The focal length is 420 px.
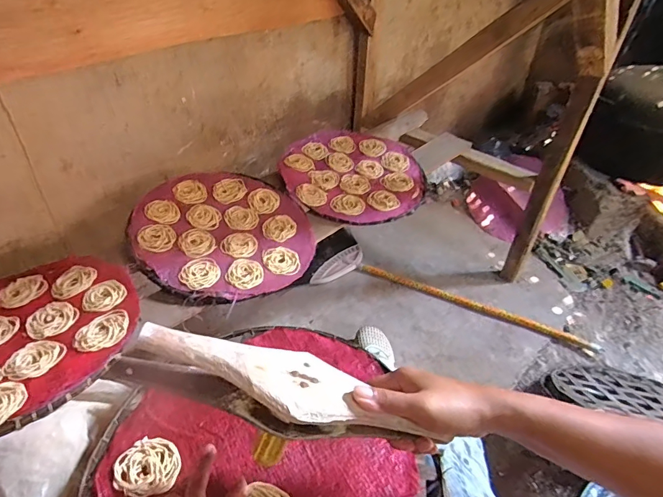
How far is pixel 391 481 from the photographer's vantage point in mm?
467

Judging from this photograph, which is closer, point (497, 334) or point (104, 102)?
point (104, 102)

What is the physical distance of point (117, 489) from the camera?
0.44 meters

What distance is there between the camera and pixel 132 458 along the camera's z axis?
1.531ft

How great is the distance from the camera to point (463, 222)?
1482mm

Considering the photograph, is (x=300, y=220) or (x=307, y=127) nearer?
(x=300, y=220)

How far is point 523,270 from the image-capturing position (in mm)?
1287

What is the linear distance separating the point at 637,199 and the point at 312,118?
103.8 cm

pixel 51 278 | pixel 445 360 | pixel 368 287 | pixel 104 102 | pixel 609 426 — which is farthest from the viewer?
pixel 368 287

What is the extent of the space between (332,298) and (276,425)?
0.82 meters

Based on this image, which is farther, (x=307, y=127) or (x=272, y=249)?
(x=307, y=127)

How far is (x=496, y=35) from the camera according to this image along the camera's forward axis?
995 millimetres

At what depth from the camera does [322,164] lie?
3.419 feet

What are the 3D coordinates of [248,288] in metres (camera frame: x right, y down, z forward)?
(-0.153, 0.073, 0.750)

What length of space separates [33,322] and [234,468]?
1.284ft

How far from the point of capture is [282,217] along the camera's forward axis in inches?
34.57

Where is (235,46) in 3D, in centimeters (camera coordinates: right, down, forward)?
(-23.2, -48.8, 99.2)

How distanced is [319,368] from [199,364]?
107mm

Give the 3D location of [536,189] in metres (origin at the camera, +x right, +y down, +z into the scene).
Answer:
(0.517, -0.149, 1.092)

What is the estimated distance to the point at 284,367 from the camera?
36.8cm

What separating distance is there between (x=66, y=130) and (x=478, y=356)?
1093mm

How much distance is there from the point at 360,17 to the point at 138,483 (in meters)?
1.15

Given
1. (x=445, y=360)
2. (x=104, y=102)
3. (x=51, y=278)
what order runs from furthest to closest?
(x=445, y=360)
(x=104, y=102)
(x=51, y=278)
